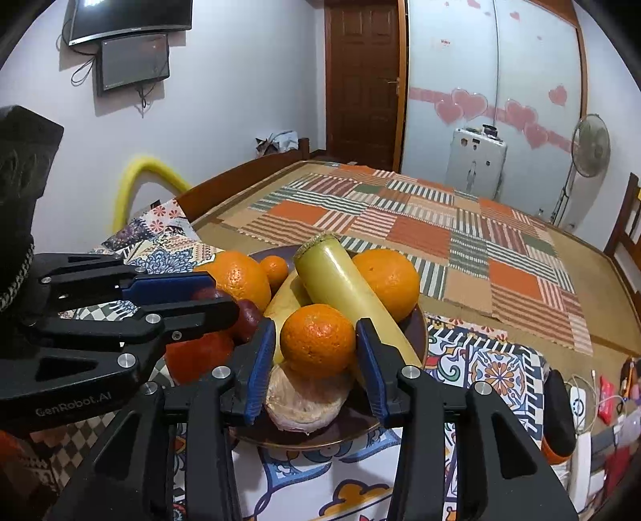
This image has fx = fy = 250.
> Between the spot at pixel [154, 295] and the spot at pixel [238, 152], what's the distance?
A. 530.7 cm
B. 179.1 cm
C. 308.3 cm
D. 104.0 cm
B. 179.1 cm
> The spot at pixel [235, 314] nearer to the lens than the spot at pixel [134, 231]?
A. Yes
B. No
A. Yes
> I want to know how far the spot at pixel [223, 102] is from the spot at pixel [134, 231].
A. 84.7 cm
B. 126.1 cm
B. 126.1 cm
